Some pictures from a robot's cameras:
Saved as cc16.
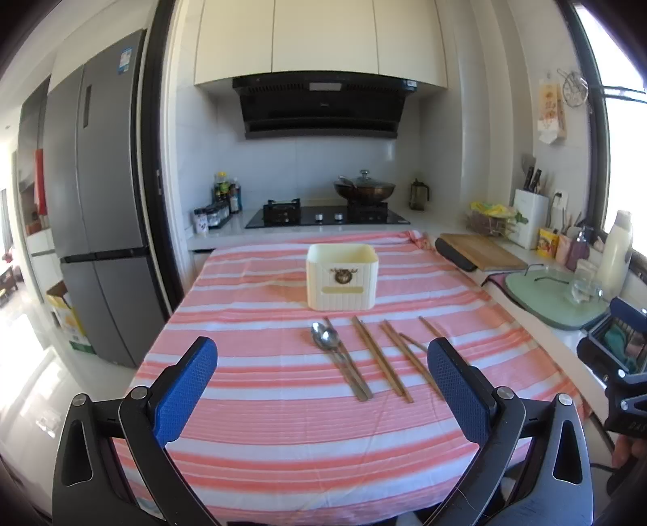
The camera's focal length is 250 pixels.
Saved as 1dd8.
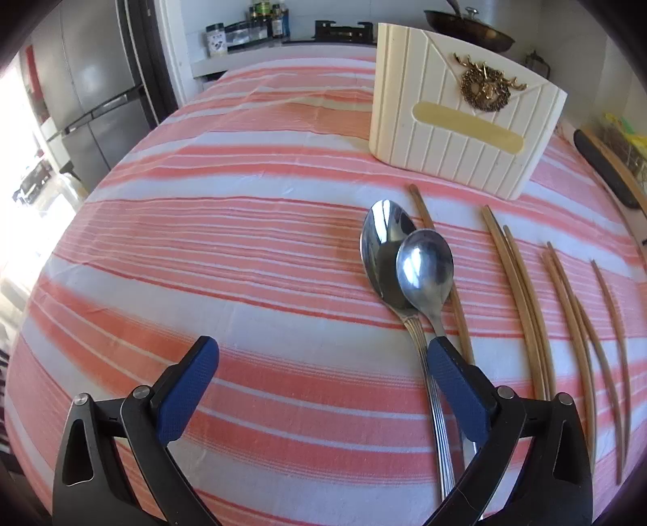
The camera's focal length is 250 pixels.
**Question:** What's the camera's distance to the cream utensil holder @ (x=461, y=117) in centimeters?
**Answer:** 14.0 centimetres

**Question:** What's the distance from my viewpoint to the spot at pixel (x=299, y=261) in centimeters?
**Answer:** 14.6 centimetres

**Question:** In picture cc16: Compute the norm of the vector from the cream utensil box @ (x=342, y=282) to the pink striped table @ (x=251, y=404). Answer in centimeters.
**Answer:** 32.1 centimetres

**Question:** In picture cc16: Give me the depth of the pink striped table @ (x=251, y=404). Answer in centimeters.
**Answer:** 34.1 centimetres

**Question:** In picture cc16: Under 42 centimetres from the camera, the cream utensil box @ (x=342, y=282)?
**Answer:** no

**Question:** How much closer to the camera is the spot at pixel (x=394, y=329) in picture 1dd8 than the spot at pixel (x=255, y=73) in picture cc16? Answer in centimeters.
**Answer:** 73.0 centimetres

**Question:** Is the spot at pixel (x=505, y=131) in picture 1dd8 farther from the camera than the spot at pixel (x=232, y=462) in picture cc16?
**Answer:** no

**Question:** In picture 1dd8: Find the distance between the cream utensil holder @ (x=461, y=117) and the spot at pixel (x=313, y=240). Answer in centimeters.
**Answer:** 14.6 centimetres

